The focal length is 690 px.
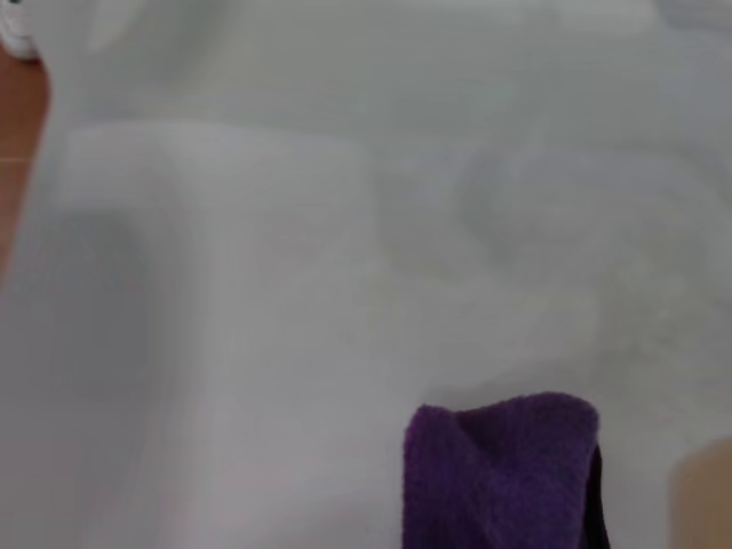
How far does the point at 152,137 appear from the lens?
0.270 m

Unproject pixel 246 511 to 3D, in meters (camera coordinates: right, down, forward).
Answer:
(-0.039, 0.073, 0.215)

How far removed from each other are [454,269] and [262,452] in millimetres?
96

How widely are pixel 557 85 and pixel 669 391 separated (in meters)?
0.134

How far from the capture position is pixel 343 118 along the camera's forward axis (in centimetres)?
28.2

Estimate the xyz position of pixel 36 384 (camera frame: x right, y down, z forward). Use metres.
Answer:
(-0.108, 0.035, 0.223)

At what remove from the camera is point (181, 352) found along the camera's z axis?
23.4cm

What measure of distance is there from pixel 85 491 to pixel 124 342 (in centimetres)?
4.8

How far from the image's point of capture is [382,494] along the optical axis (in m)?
0.222

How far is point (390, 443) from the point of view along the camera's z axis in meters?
0.229

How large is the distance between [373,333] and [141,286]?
3.25 inches

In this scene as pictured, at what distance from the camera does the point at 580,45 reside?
303 millimetres

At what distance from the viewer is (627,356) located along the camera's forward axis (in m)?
0.250

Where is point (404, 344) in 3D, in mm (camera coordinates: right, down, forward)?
(11, 24, 244)

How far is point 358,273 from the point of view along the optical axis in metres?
0.254

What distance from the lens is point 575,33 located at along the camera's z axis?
30.5cm

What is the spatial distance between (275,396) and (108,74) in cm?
14.9

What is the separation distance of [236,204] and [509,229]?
4.14 inches
